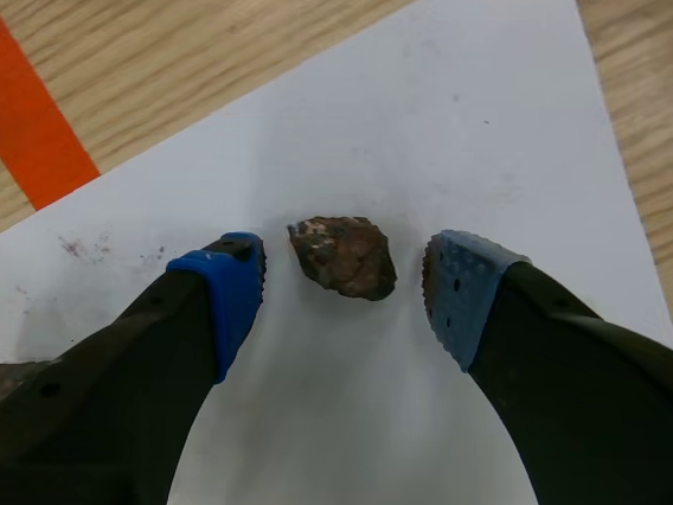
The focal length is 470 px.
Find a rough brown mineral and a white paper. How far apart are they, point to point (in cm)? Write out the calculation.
Rough brown mineral: pixel (343, 256), depth ~ 10.3 cm
White paper: pixel (433, 116), depth ~ 11.4 cm
Difference across the image ~ 4.1 cm
Depth difference = 11.4 - 10.3 = 1.1 cm
Straight-line distance = sqrt(difference across the image**2 + depth difference**2) = sqrt(4.1**2 + 1.1**2) = 4.2 cm
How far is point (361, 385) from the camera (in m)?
0.136
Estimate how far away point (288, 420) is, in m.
0.139
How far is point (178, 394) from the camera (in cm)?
9.7
